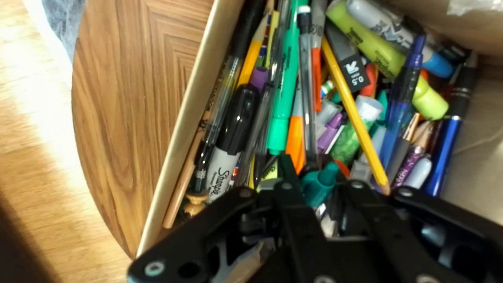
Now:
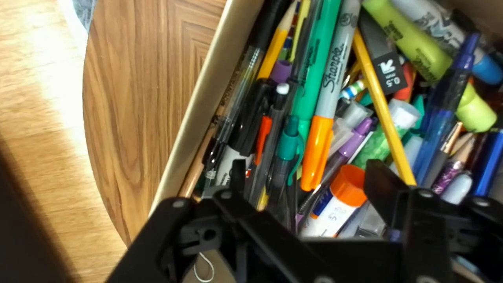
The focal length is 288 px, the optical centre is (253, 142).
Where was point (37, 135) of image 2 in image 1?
[15, 152]
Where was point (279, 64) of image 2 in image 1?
[256, 70]
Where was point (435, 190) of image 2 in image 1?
[402, 173]
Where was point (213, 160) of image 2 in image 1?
[203, 161]
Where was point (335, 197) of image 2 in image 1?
hidden
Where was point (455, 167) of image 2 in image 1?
[416, 152]
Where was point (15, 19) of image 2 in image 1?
out of view
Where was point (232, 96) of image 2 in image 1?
[217, 101]
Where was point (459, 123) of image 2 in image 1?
[417, 113]
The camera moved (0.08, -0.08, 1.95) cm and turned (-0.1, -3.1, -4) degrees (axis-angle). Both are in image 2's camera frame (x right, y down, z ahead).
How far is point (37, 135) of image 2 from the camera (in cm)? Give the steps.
Match in image 1: (15, 152)
Lens distortion: small
Without the rotation = (15, 152) rotated by (0.1, 3.1, 4) degrees = (40, 136)
Parallax in x = 40 − 37 = 3 px, too small to triangulate
Estimated depth ≈ 137.4 cm
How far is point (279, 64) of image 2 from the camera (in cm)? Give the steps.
Match in image 1: (256, 70)
Lens distortion: small
Without the rotation = (256, 70) rotated by (0.1, 3.1, 4) degrees = (277, 70)
Parallax in y = 70 − 64 = 6 px, too small to triangulate
Estimated depth ≈ 17.0 cm
